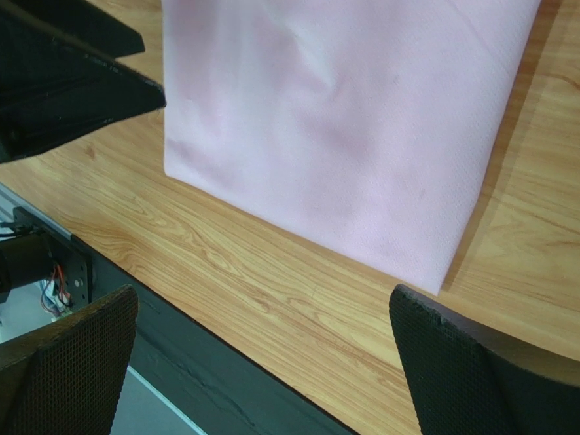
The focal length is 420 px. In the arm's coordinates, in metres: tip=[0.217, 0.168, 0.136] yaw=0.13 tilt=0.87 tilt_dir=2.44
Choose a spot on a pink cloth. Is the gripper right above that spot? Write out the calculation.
Pink cloth: at (336, 95)
Going straight down, the gripper lands at: (401, 216)
Gap right in the picture ≈ -0.046 m
Gap up in the picture ≈ 0.066 m
Picture right, in the arm's axes = (cos(yaw), sin(yaw)) = (cos(0.13), sin(0.13)) = (0.992, 0.130)
Picture up, in the arm's axes = (-sin(yaw), cos(yaw)) = (-0.130, 0.992)
Move = gap right * picture right + gap up * picture up = -0.046 * (0.992, 0.130) + 0.066 * (-0.130, 0.992) = (-0.054, 0.059) m
Goal = tip + move = (0.217, 0.168) + (-0.054, 0.059) = (0.163, 0.227) m
Distance to move = sqrt((-0.054)^2 + 0.059^2) = 0.080 m
Lined up (within 0.02 m)? 0.080 >= 0.02, so no
